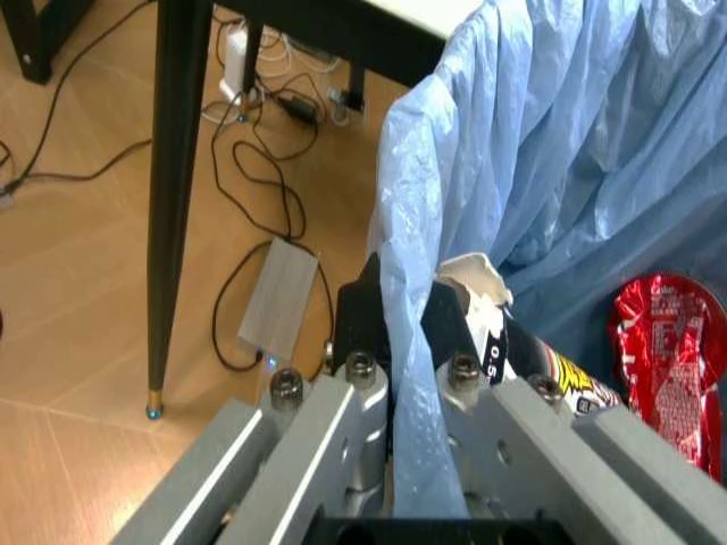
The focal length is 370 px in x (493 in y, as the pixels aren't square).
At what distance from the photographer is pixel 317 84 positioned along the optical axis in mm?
1346

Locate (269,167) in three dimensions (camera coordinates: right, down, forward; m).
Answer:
(-0.280, -0.251, 1.137)

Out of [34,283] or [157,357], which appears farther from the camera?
[34,283]

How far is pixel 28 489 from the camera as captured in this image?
0.65 metres

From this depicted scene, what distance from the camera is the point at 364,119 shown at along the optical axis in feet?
4.52

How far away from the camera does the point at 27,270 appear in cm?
78.8

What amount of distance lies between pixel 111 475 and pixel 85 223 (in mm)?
459

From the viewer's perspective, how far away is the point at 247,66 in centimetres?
105.9

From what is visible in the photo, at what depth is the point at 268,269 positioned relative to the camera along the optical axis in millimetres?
945

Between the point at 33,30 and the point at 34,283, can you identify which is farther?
the point at 33,30

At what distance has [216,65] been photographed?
1.24m

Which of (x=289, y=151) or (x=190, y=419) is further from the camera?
(x=289, y=151)

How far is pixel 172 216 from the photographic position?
0.45m

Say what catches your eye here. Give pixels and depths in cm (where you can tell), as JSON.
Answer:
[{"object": "crushed red can", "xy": [669, 352]}, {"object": "power brick", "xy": [278, 301], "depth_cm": 92.3}, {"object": "table leg", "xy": [169, 193], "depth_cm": 42.4}]

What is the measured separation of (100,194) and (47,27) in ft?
1.39

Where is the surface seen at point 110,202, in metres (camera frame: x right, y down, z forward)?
(-0.626, -0.137, 0.914)

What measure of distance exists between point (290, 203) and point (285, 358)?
0.39m

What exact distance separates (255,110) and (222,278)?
0.50 meters
